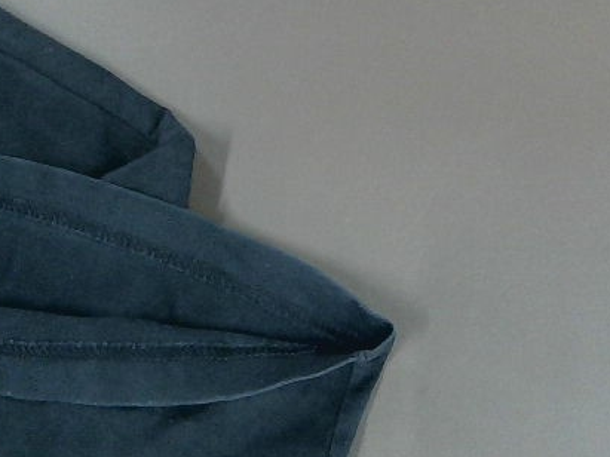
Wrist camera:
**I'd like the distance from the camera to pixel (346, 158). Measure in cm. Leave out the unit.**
28.4

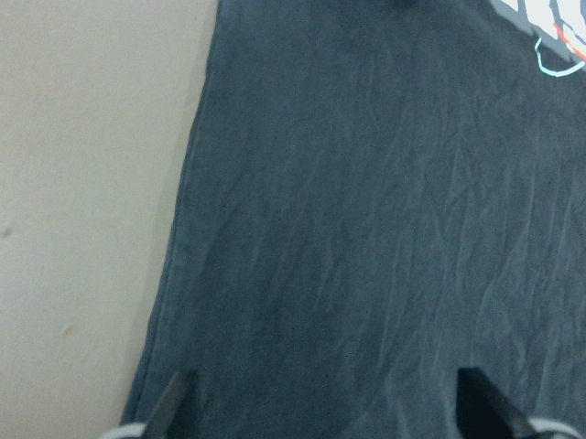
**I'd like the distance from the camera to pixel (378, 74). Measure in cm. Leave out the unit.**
33.5

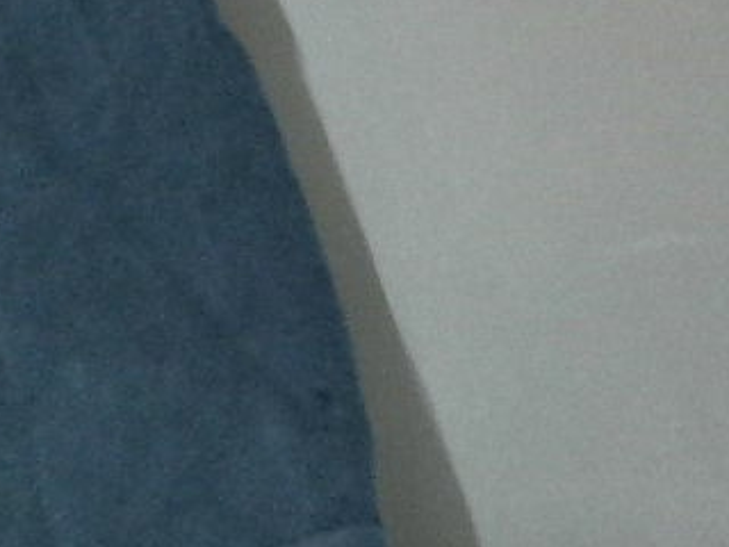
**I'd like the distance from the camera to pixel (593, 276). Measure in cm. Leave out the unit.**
15.6

